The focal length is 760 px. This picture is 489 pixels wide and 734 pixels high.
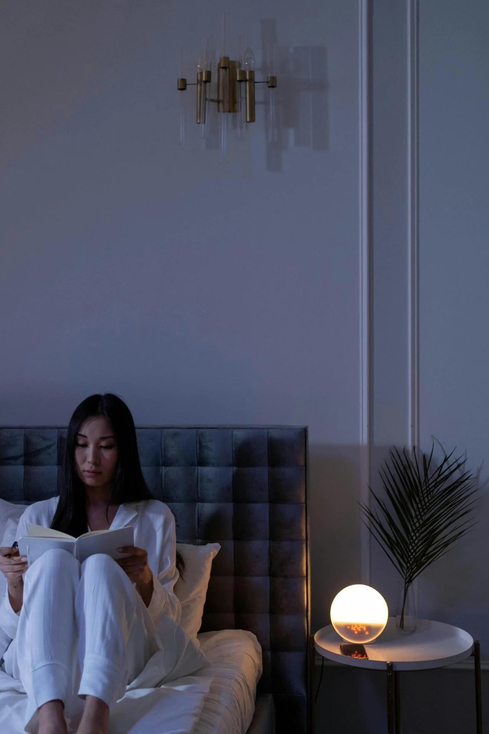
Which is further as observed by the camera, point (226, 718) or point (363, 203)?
point (363, 203)

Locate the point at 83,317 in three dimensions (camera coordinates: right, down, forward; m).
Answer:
(-0.60, -0.18, 2.82)

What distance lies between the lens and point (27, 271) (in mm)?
2852

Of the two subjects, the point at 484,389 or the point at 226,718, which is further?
the point at 484,389

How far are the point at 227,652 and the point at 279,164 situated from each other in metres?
1.66

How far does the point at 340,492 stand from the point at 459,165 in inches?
47.8

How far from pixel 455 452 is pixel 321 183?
1.05 m

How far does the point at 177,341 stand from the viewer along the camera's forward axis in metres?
2.77

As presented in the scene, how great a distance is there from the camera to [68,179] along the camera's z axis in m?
2.84

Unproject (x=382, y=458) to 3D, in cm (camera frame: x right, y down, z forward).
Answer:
(48, 32, 267)

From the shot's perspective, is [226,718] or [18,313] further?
[18,313]

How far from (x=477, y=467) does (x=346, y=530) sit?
0.50 m

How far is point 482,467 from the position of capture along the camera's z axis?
265 centimetres

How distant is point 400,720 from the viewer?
8.57 ft

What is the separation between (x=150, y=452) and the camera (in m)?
2.54

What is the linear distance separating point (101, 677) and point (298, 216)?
174 cm

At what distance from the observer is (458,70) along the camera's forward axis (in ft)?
8.89

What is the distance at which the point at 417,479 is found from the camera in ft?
8.56

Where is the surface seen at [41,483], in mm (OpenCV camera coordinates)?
(-701, 402, 2603)

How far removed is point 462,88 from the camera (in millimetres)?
2708

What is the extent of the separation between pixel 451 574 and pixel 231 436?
0.91 meters
